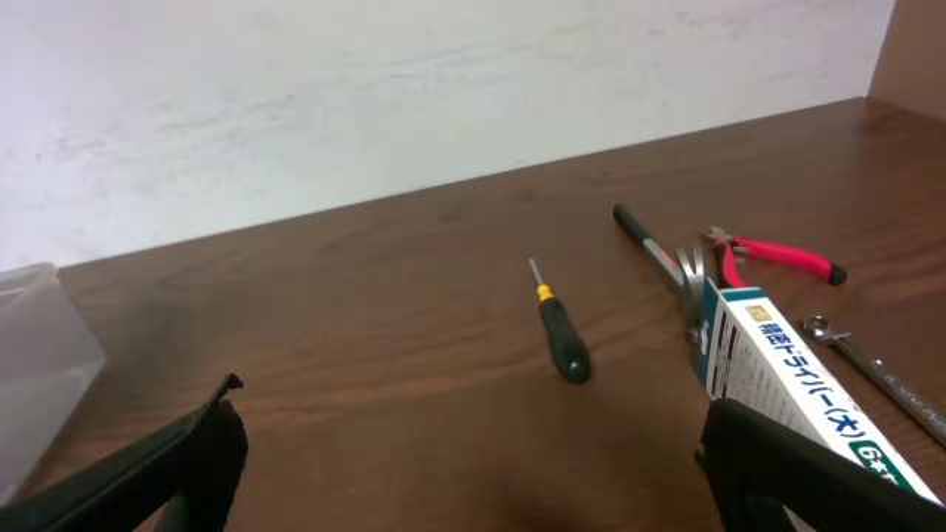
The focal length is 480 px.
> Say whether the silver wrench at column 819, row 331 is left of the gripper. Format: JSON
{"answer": false}
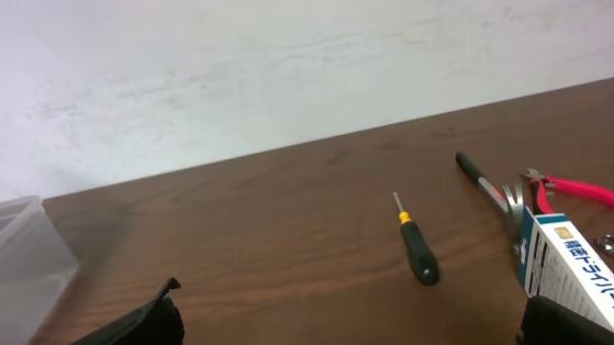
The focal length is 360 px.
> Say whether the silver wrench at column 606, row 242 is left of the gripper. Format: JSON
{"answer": false}
